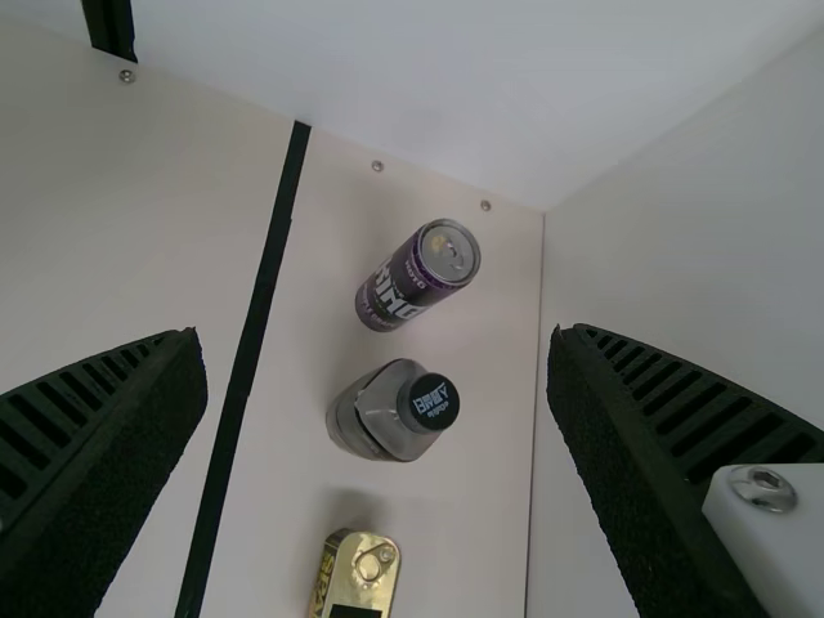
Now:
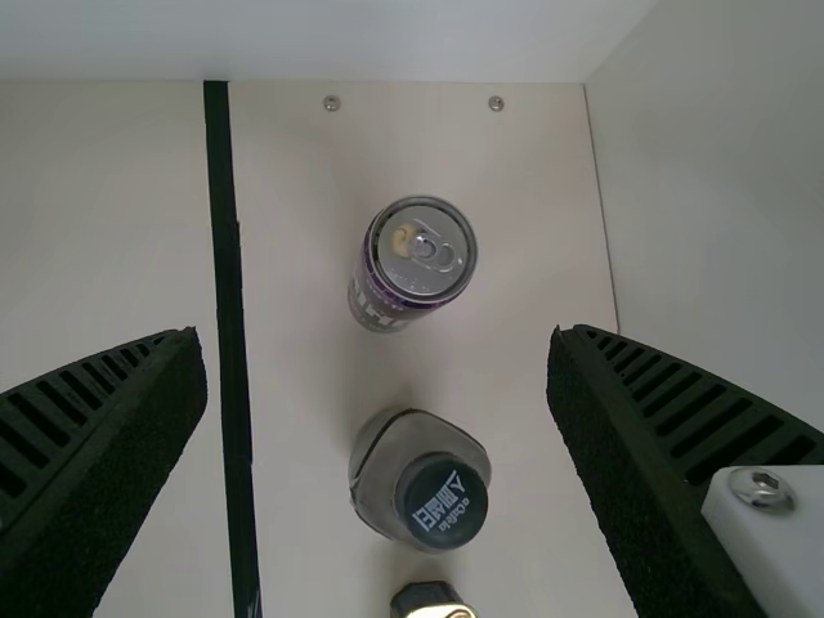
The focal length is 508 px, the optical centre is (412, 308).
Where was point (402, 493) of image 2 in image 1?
[409, 386]
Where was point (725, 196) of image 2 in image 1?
[623, 293]
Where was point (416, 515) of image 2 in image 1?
[415, 401]
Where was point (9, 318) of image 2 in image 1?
[99, 227]
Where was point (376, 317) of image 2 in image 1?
[389, 302]
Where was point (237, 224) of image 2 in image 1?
[290, 221]
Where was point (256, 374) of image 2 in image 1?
[273, 330]
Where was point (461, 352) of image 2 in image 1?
[424, 363]
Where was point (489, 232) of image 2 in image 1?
hidden
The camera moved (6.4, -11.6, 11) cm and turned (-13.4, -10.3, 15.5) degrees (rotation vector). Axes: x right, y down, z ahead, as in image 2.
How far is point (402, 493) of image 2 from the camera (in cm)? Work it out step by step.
Same point in image 1: (409, 386)
Lens distortion: small
Without the rotation = (409, 386) rotated by (13.4, 10.3, -15.5) degrees = (505, 253)
Disparity in y = 253 - 493 = -240 px
Pixels from centre = 253 - 308 = -55 px
Depth = (focal length * move down - pixels from centre * move ahead) / disparity = (508 * (-11.6) - (-55) * 11) / (-240) = (-5892.8 - (-605)) / (-240) = -5287.8 / (-240) = 22.0 cm
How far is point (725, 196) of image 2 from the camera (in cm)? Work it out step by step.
Same point in image 1: (623, 293)
Lens distortion: small
Without the rotation = (623, 293) rotated by (13.4, 10.3, -15.5) degrees = (723, 85)
Disparity in y = 85 - 196 = -111 px
Pixels from centre = 85 - 308 = -223 px
Depth = (focal length * move down - pixels from centre * move ahead) / disparity = (508 * (-11.6) - (-223) * 11) / (-111) = (-5892.8 - (-2453)) / (-111) = -3439.8 / (-111) = 31.0 cm
